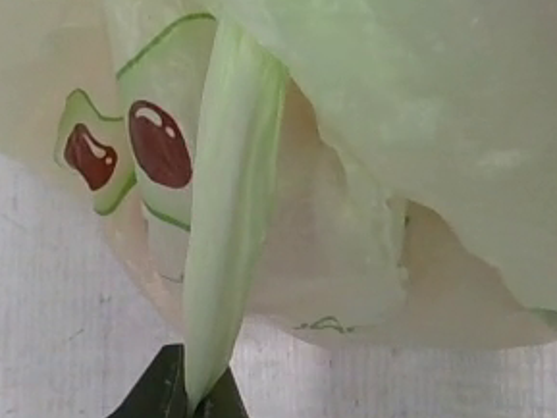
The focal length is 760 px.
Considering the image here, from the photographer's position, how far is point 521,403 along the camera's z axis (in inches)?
11.47

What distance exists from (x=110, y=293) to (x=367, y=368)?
0.364 ft

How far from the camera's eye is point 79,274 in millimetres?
319

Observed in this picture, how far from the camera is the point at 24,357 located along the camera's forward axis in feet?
1.040

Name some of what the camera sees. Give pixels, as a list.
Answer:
- bag [532,45]

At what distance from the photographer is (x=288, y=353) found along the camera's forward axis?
0.304 meters

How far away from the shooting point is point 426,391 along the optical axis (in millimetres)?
296

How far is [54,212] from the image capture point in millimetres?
325

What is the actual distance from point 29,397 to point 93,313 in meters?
0.047

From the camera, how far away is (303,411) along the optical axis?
30.0cm

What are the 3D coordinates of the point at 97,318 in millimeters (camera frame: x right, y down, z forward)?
(-77, 47, 316)

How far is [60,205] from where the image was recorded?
1.066 ft

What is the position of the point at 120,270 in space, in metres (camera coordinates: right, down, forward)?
(-0.067, 0.026, 0.318)
